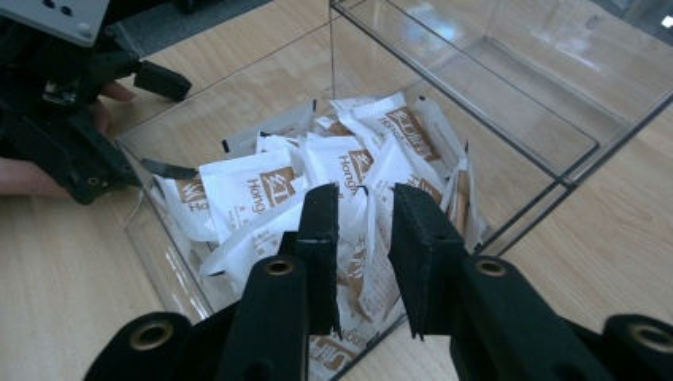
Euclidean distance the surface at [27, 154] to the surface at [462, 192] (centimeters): 24
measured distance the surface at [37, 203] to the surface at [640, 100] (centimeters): 47
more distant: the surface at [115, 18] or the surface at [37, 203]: surface at [115, 18]
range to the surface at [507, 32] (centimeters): 32
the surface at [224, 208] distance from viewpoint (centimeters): 18
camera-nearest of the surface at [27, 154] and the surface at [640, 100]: surface at [27, 154]
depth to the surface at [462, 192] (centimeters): 18
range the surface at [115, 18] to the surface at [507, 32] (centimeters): 115
